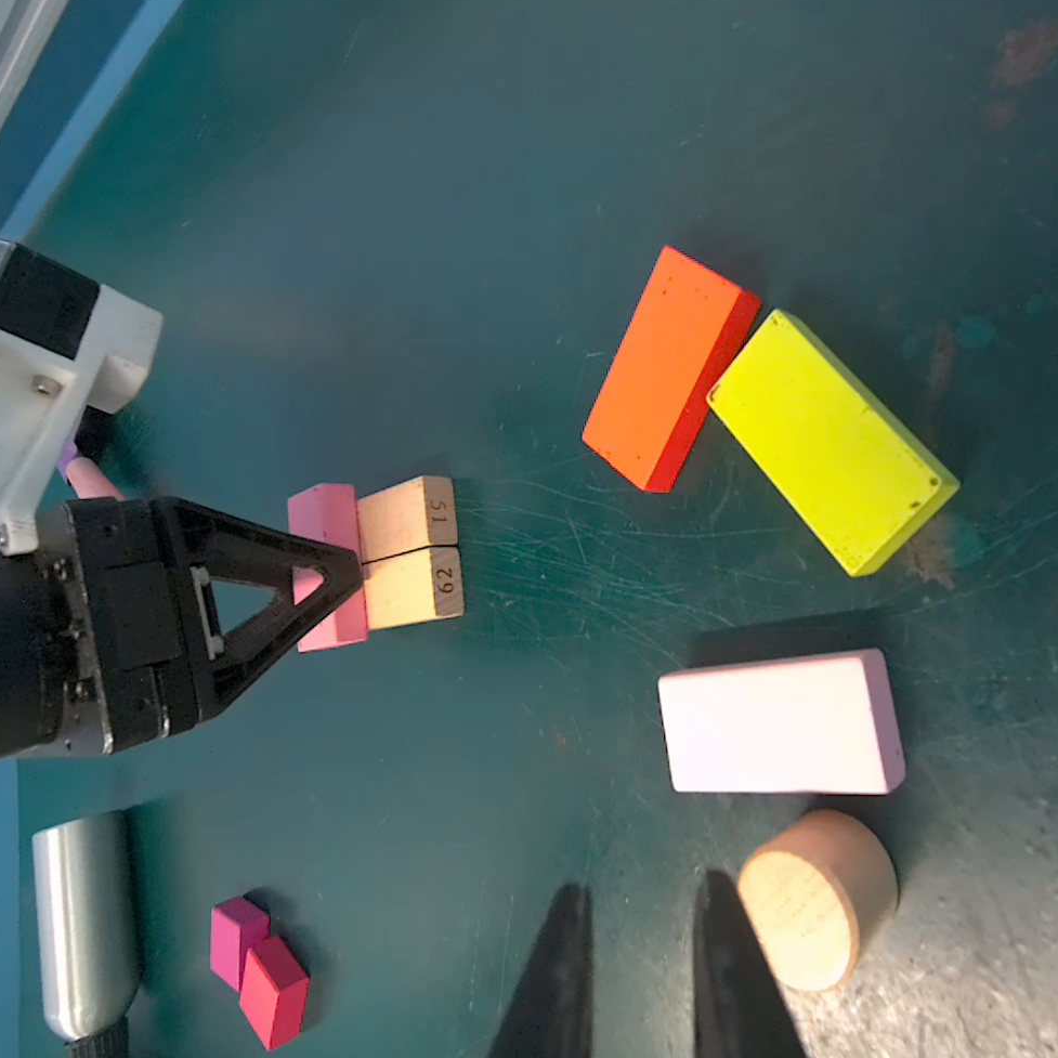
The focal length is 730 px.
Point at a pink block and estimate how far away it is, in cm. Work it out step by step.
Location: (780, 725)
Edges: (667, 745), (895, 719)
Apparent size = sqrt((895 - 667)^2 + (745 - 719)^2) = 229 px
True size ≈ 6.0 cm
Depth = focal length * true size / apparent size = 730 * 6.0 / 229 = 19.1 cm
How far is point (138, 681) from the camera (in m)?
0.193
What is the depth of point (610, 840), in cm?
23.3
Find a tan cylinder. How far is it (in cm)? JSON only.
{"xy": [815, 877], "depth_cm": 16.1}
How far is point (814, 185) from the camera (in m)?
0.196
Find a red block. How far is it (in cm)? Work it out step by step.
Location: (274, 981)
Edges: (250, 951), (298, 1033)
Apparent size = sqrt((298 - 250)^2 + (1033 - 951)^2) = 95 px
True size ≈ 4.2 cm
Depth = focal length * true size / apparent size = 730 * 4.2 / 95 = 32.3 cm
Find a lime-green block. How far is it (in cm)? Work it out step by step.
Location: (837, 454)
Edges: (736, 359), (911, 534)
Apparent size = sqrt((911 - 736)^2 + (534 - 359)^2) = 247 px
True size ≈ 6.1 cm
Depth = focal length * true size / apparent size = 730 * 6.1 / 247 = 18.0 cm
